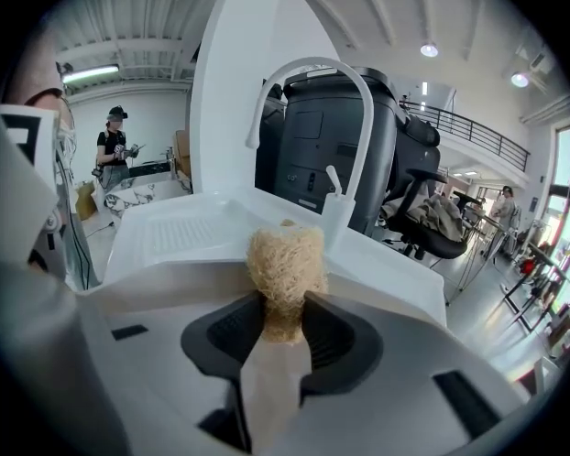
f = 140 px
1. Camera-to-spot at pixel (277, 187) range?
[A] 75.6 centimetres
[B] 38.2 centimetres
[A] 75.6 centimetres
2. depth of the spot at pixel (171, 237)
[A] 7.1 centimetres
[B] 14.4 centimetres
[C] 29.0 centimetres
[C] 29.0 centimetres
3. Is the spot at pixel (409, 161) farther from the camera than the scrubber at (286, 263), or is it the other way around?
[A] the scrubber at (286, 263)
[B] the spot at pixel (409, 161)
[B] the spot at pixel (409, 161)
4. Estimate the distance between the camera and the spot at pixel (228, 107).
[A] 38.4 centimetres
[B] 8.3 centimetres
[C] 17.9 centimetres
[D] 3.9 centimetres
[A] 38.4 centimetres
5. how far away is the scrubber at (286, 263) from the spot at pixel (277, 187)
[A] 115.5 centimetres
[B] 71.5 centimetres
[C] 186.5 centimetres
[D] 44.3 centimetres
[B] 71.5 centimetres
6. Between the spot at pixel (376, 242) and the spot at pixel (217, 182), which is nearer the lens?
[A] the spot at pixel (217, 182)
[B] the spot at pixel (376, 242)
[B] the spot at pixel (376, 242)
